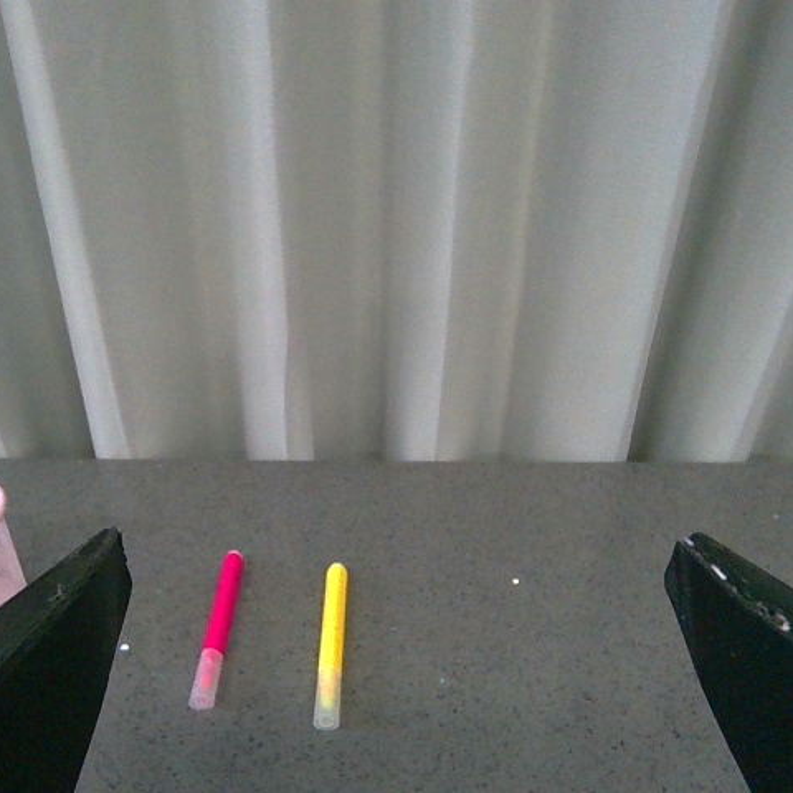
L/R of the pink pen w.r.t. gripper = left
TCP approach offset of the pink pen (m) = 0.201
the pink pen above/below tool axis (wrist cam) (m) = 0.294 down
